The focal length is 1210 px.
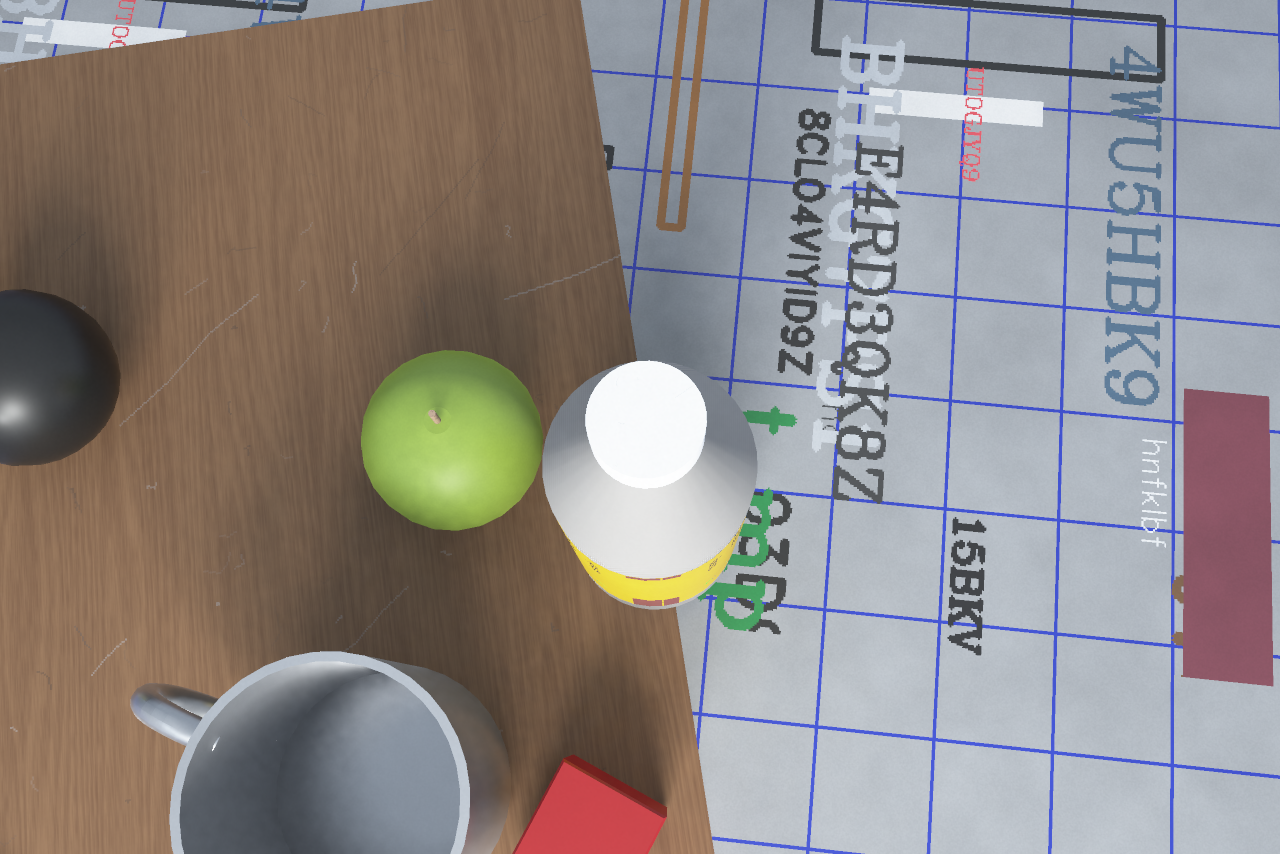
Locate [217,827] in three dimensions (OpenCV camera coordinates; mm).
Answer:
(-135, 128, 388)

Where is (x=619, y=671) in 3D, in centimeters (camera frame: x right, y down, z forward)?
(-0.8, 9.3, 46.0)

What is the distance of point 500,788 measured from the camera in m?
0.424

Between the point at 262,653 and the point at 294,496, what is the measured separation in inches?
2.43

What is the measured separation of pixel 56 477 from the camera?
0.483 metres

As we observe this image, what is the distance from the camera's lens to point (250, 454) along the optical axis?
0.483m

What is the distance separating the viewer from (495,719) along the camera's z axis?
45.7 centimetres

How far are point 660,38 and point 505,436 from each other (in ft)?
0.669

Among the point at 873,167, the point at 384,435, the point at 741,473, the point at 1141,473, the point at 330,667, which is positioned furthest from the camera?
the point at 873,167

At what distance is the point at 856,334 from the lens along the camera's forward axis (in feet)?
1.605

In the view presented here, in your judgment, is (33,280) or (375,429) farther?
(33,280)

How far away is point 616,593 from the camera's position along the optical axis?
0.435m

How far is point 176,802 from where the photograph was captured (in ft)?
1.184

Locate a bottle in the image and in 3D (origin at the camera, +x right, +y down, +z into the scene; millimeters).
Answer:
(651, 480), at (3, 13, 298)

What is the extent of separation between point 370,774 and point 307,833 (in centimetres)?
3.1

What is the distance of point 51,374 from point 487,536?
0.551ft

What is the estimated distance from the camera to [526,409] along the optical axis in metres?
0.438

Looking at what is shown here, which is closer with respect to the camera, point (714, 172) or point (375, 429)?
point (375, 429)
